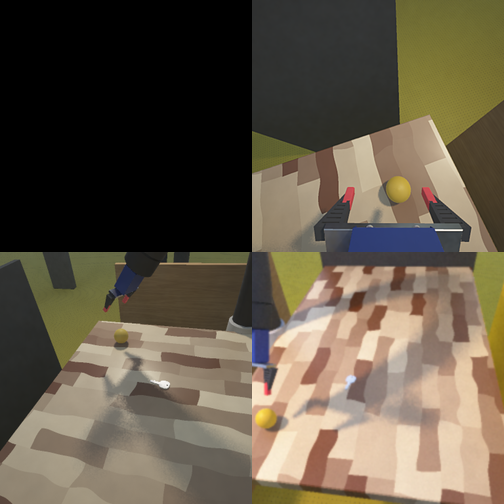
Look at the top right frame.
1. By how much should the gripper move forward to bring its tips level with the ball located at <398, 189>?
2.3 in
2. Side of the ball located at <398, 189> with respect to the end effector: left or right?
right
